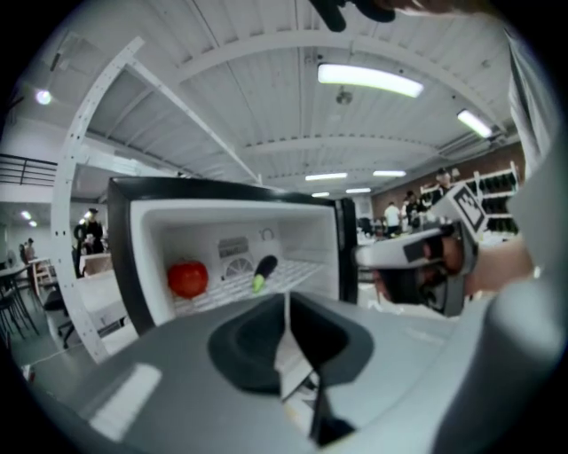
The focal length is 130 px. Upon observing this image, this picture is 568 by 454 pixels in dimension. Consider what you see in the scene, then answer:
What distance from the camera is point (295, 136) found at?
2.30 meters

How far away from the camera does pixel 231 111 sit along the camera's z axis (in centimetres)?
145.5

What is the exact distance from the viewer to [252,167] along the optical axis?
3.34m

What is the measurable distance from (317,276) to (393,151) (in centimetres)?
402.6

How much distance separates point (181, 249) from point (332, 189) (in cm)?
607.4

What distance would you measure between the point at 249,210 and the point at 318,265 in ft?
0.87

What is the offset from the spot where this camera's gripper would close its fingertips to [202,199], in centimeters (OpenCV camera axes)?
(-9.0, -8.1, 1.0)

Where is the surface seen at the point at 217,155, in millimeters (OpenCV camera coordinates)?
(-566, -604, 986)

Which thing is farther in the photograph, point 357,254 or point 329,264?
point 329,264

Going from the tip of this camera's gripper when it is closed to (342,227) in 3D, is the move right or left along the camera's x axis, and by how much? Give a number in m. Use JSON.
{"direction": "right", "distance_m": 0.146}

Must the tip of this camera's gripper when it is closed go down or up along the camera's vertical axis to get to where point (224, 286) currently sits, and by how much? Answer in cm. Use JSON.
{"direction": "down", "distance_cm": 8.4}

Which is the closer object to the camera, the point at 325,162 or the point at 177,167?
the point at 177,167

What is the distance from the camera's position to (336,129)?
6.843 feet

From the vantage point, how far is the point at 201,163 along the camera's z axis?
3.487 ft

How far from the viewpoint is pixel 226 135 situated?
5.906 feet

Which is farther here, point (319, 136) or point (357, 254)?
point (319, 136)

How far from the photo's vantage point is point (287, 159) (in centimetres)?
312.9

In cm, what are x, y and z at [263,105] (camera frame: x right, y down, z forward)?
(-30.0, -167.5, 146.6)

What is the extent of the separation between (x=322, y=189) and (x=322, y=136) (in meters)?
3.35

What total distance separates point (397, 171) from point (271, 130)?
13.907 ft

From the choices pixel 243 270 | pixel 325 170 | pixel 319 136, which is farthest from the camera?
pixel 325 170

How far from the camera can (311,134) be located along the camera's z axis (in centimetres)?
223.3

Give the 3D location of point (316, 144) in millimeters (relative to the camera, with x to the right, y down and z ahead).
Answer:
(638, -1679, 2421)

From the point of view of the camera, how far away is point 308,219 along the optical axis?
0.39m

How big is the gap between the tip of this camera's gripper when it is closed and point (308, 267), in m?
0.26

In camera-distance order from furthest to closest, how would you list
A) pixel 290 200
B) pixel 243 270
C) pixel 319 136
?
1. pixel 319 136
2. pixel 243 270
3. pixel 290 200

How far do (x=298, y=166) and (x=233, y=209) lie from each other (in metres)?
3.90
